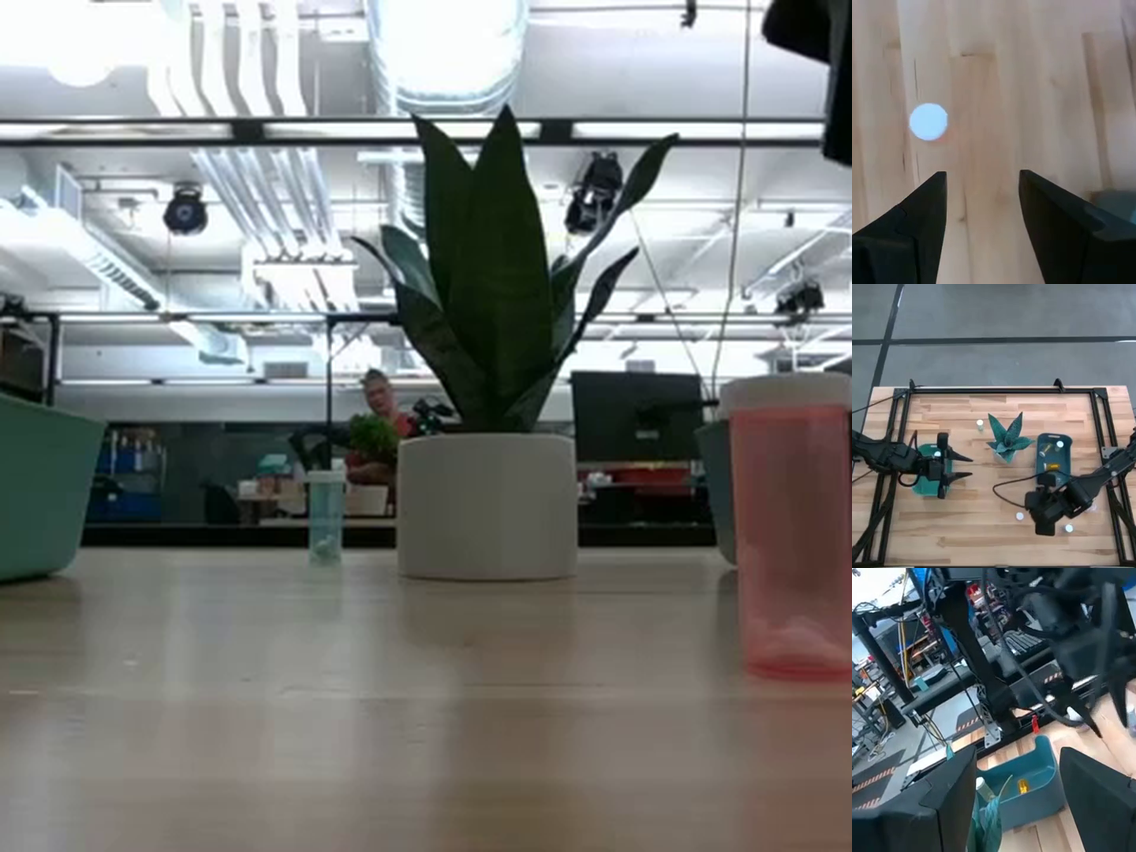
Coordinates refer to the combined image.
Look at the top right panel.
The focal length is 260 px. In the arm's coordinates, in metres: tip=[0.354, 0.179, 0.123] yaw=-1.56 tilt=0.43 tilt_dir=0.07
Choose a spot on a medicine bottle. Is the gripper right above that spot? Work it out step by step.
Medicine bottle: pixel (928, 122)
Spot straight below the gripper: (979, 169)
Gap right in the picture ≈ -0.038 m
Gap up in the picture ≈ 0.035 m
Picture right, in the arm's axes = (cos(yaw), sin(yaw)) = (cos(-1.56), sin(-1.56)) = (0.011, -1.000)
Picture up, in the arm's axes = (-sin(yaw), cos(yaw)) = (1.000, 0.011)
Move = gap right × picture right + gap up × picture up = -0.038 × (0.011, -1.000) + 0.035 × (1.000, 0.011) = (0.035, 0.038) m
Goal = tip + move = (0.354, 0.179) + (0.035, 0.038) = (0.389, 0.217) m
Length of the move = √(0.035² + 0.038²) = 0.052 m
Lined up (within 0.02 m)? 0.052 ≥ 0.02, so no
